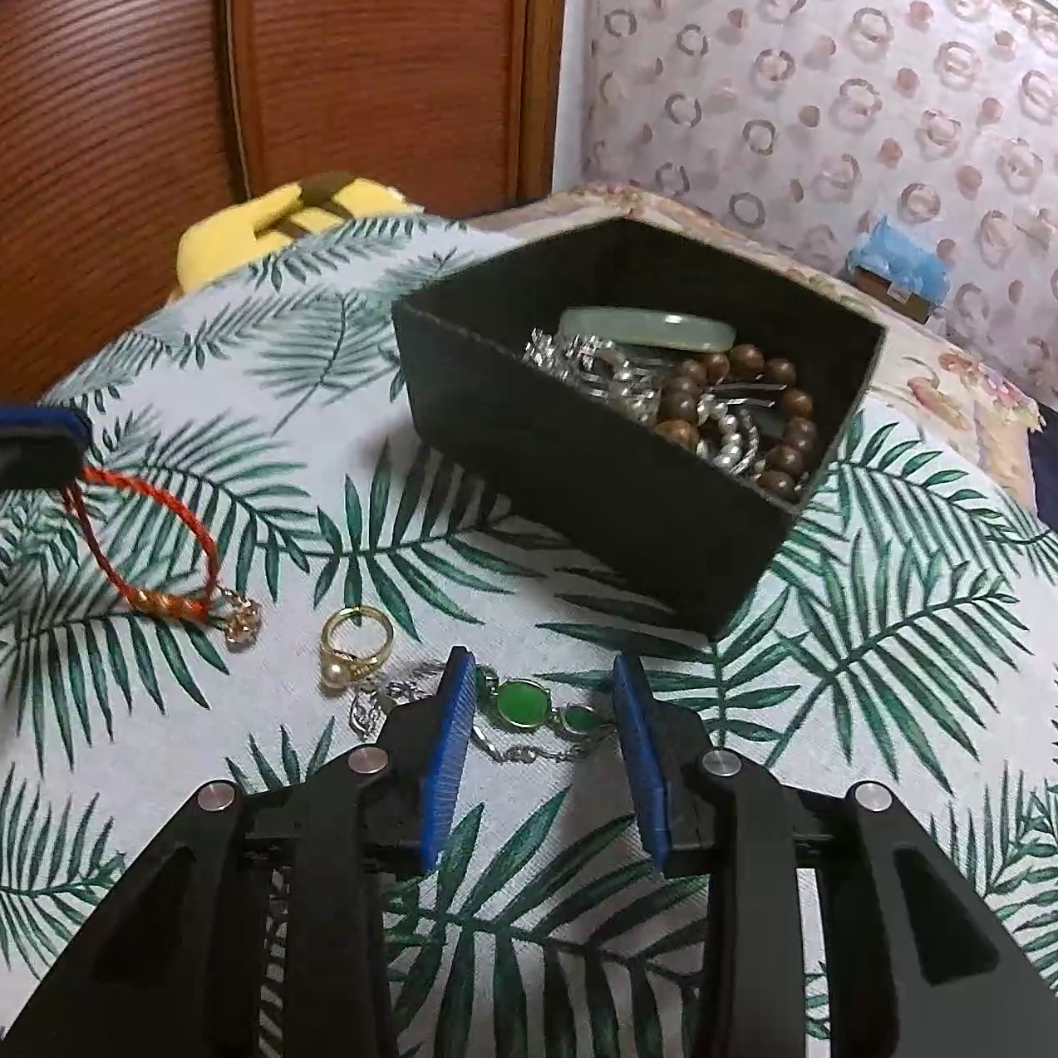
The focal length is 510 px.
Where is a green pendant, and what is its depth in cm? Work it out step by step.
Position in the image: (521, 699)
Opposite edges: (494, 705), (550, 705)
Apparent size = 550 - 494 = 56 px
Real size ~ 1.4 cm
Distance = focal length * real size / apparent size = 510 * 1.4 / 56 = 12.8 cm
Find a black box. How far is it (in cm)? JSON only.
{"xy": [692, 534], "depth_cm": 11.5}
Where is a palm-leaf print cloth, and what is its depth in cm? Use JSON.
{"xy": [922, 639], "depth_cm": 13.6}
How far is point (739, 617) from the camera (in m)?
0.14
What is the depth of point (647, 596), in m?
0.14
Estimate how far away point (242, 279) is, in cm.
28.5
